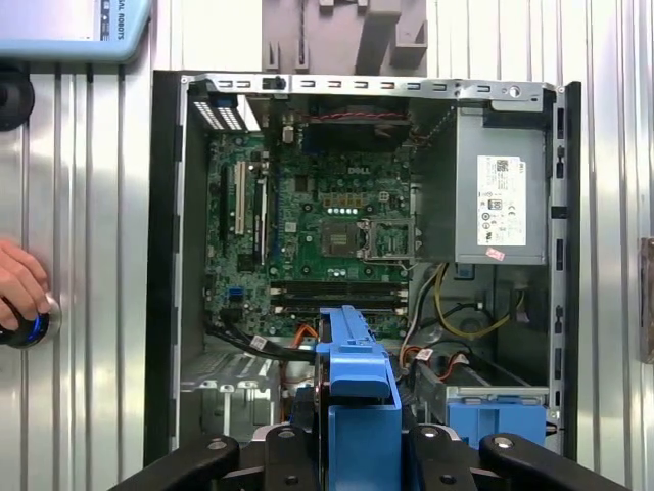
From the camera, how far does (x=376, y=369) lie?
12.5cm

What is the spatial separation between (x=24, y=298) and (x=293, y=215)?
31.5 cm

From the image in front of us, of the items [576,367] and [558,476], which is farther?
[576,367]

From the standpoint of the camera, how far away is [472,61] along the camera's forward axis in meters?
0.517

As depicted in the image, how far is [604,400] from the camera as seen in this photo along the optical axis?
0.511 meters

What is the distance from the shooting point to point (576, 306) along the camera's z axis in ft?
1.100

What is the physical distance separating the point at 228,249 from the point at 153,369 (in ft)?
0.611

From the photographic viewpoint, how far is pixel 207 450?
0.339 feet

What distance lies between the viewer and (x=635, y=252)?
514mm

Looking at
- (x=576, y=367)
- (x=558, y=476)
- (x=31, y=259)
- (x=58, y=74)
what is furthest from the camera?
(x=58, y=74)

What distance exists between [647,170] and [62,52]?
0.740 m

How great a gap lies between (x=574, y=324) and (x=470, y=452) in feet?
0.917

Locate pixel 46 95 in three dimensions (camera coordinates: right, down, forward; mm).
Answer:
(-350, -194, 505)

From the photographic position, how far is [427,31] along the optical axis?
0.470 metres

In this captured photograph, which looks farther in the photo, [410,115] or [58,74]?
[58,74]

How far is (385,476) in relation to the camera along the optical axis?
0.384 feet

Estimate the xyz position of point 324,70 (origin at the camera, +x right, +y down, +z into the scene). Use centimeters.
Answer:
(0.0, -22.4, 50.3)

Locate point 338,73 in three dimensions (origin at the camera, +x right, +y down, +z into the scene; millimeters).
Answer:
(18, -220, 503)

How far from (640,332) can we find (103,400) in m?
0.683

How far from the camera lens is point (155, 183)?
0.330 m

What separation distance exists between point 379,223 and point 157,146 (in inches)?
10.27

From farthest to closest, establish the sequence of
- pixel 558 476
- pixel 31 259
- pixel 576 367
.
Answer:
pixel 31 259, pixel 576 367, pixel 558 476

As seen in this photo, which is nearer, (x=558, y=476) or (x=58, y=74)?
(x=558, y=476)
